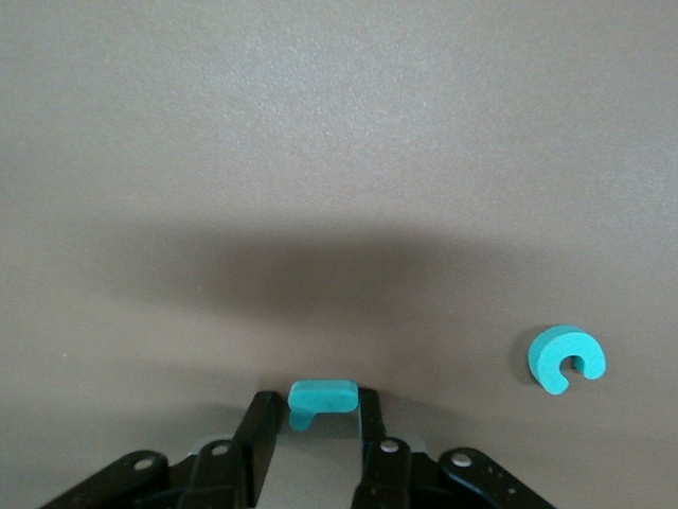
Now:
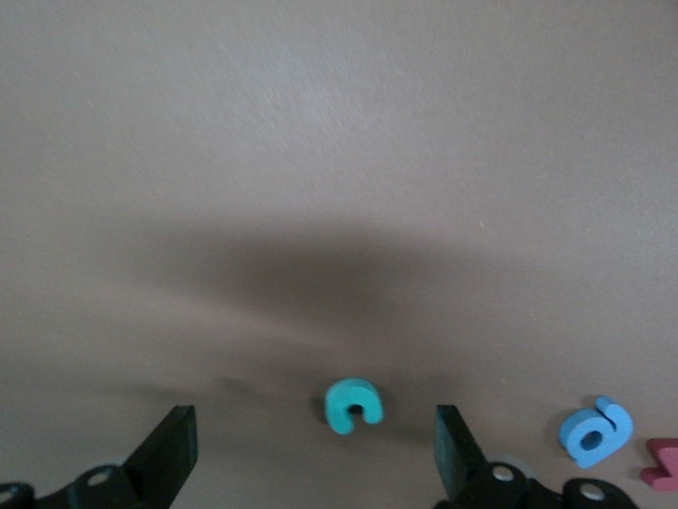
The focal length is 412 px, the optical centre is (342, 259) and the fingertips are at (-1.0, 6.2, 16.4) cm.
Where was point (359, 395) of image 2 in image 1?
[577, 344]
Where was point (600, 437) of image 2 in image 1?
out of view
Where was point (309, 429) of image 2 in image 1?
[518, 392]
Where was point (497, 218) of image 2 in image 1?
out of view
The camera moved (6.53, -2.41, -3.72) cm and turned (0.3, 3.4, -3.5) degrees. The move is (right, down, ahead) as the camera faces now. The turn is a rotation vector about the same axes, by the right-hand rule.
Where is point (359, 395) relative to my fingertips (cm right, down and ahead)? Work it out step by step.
Match in image 1: (577, 344)
Lens distortion: small
Without the rotation = (577, 344) rotated by (-0.3, -3.4, 3.5) degrees = (540, 357)
Shift in x = 540 - 359 = 181 px
Pixels from centre = 540 - 342 = 198 px
Depth = (focal length * move right - pixels from centre * move ahead) / shift = (412 * 6.53 - 198 * (-3.72)) / 181 = (2690.36 - (-736.56)) / 181 = 3426.92 / 181 = 18.9 cm
Right of the camera = (x - centre x) * depth / focal length = (359 - 342) * 18.9 / 412 = 0.8 cm
Down from the camera = (y - centre y) * depth / focal length = (395 - 259) * 18.9 / 412 = 6.2 cm
From the fingertips = (right, down, depth) - fingertips = (0.8, 6.2, 18.9) - (-1.0, 6.2, 16.4) = (1.8, 0.0, 2.5) cm
Between the fingers? no
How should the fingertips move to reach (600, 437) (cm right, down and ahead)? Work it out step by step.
Match in image 1: out of view, so can't triangulate
Estimated depth: about 19.3 cm
Right of the camera: about 12.2 cm
Down from the camera: about 8.5 cm
From the fingertips = (right, down, depth) - fingertips = (12.2, 8.5, 19.3) - (-1.0, 6.2, 16.4) = (13.2, 2.3, 2.9) cm
Between the fingers? no
